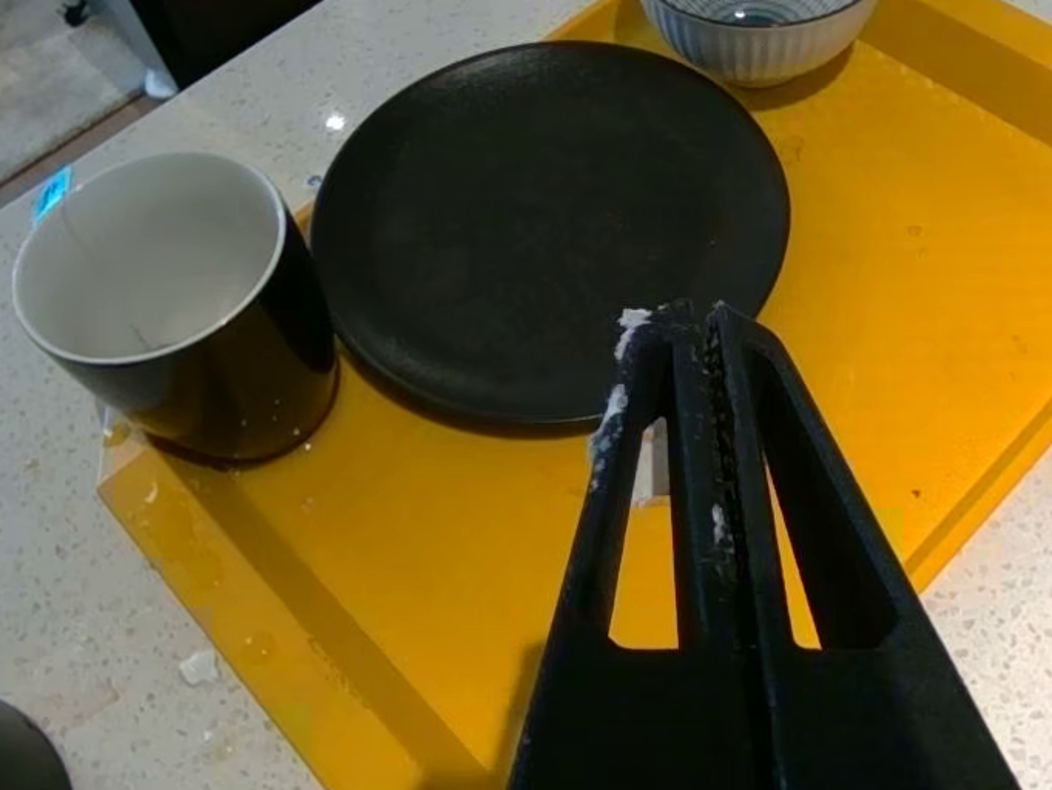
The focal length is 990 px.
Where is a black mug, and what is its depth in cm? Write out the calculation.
Pixel: (161, 280)
Edge pixels: (111, 170), (242, 463)
Size in pixels = sqrt((242 - 111)^2 + (463 - 170)^2) = 321 px
Actual size: about 11.4 cm
Depth = focal length * actual size / size in pixels = 990 * 11.4 / 321 = 35.2 cm
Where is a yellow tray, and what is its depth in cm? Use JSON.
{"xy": [1009, 280], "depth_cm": 41.7}
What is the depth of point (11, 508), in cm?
39.8
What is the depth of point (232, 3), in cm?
176.9
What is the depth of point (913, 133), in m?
0.465
